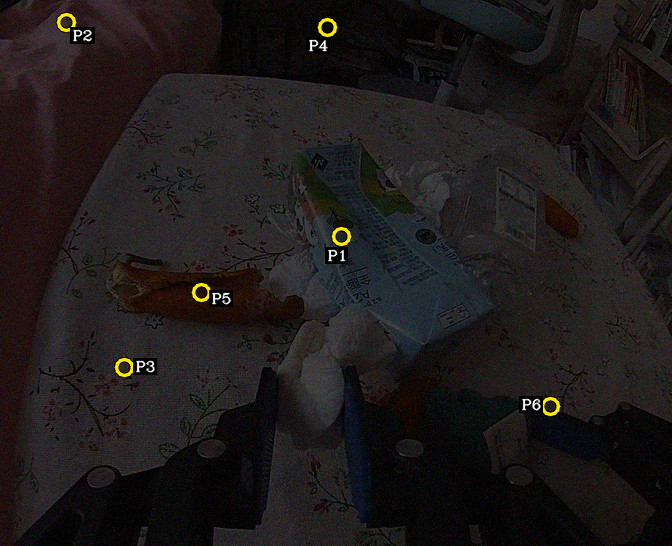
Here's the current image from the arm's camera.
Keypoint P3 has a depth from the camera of 13.7 cm.
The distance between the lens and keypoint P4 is 124.8 cm.
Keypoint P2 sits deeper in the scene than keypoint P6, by 7.6 cm.
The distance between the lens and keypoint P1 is 16.7 cm.
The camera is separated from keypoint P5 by 15.0 cm.
